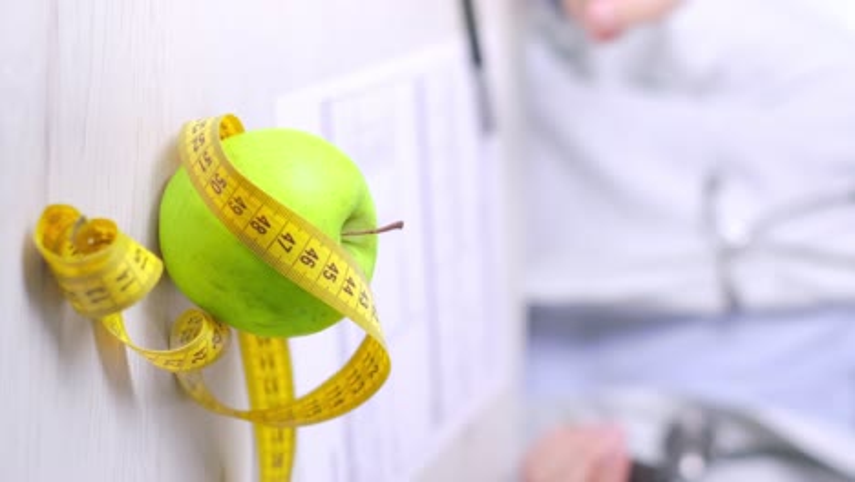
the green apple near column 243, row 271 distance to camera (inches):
21.7
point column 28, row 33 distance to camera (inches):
19.7
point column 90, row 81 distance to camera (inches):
20.8
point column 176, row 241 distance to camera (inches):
21.8
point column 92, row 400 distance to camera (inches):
21.0
